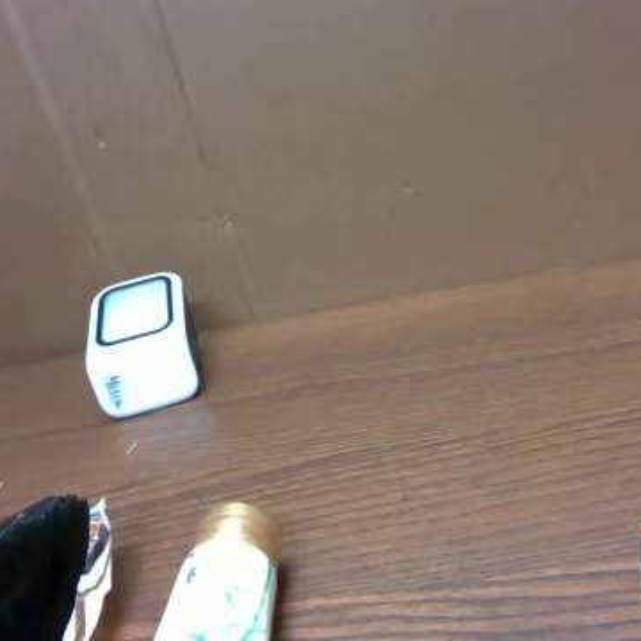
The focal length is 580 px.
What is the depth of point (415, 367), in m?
0.51
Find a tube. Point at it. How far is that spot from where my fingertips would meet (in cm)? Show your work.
Where the fingertips would meet: pixel (360, 530), depth: about 9.5 cm
Tube: pixel (221, 599), depth: about 26.7 cm
Ahead = object depth - fingertip depth = 26.7 - 9.5 = 17.2 cm
Right of the fingertips: about -6.5 cm
Down from the fingertips: about 9.6 cm
Distance = sqrt(ahead^2 + right^2 + down^2) = sqrt(17.2^2 + (-6.5)^2 + 9.6^2) = 20.7 cm
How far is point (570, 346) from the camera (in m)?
0.49
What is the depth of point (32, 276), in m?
0.66
